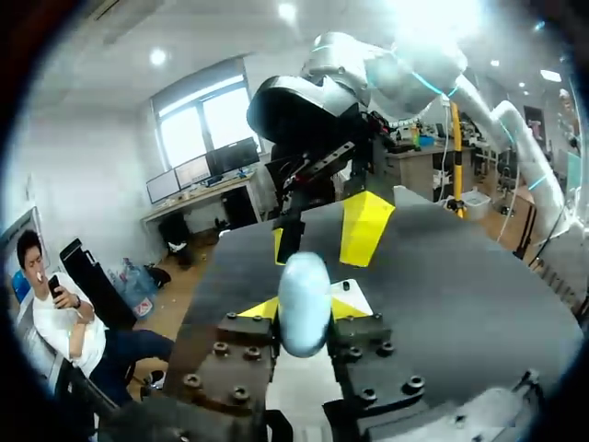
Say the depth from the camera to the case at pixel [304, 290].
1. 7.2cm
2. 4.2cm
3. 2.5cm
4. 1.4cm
1

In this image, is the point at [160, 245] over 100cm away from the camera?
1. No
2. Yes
2

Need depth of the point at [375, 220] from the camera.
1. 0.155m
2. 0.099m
2

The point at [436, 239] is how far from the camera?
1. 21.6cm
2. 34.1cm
2

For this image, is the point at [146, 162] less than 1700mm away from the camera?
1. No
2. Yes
1

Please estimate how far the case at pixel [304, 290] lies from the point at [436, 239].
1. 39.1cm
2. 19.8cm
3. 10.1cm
1

